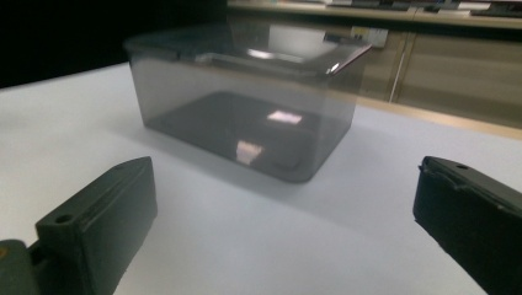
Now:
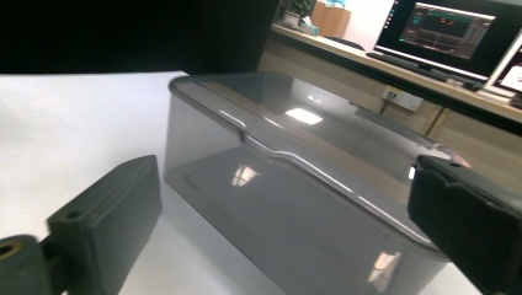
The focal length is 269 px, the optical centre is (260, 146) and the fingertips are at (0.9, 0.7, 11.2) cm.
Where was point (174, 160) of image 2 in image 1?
[147, 107]
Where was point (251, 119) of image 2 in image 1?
[187, 44]
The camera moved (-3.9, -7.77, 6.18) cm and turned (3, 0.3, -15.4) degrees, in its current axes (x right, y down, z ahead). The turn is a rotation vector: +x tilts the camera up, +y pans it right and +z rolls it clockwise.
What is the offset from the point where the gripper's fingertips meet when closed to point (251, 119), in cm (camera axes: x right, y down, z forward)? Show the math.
Same point in image 1: (187, 44)
Lens distortion: small
With the camera's turn undone = (187, 44) rotated by (-3, -0.3, 15.4) degrees = (214, 44)
Shift in y = 44 − 119 = -75 px
Pixels from centre = 44 − 146 = -102 px
Depth = (focal length × move down − pixels from centre × move ahead) / shift = (269 × (-7.77) − (-102) × 6.18) / (-75) = (-2090.13 − (-630.36)) / (-75) = -1459.77 / (-75) = 19.5 cm
Right of the camera = (x − centre x) × depth / focal length = (251 − 260) × 19.5 / 269 = -0.7 cm
Down from the camera = (y − centre y) × depth / focal length = (119 − 146) × 19.5 / 269 = -2.0 cm
Offset = (right, down, depth) − fingertips = (-0.7, -2.0, 19.5) − (0.9, 0.7, 11.2) = (-1.6, -2.7, 8.3) cm
If I closed now, would that point be between the fingertips? no
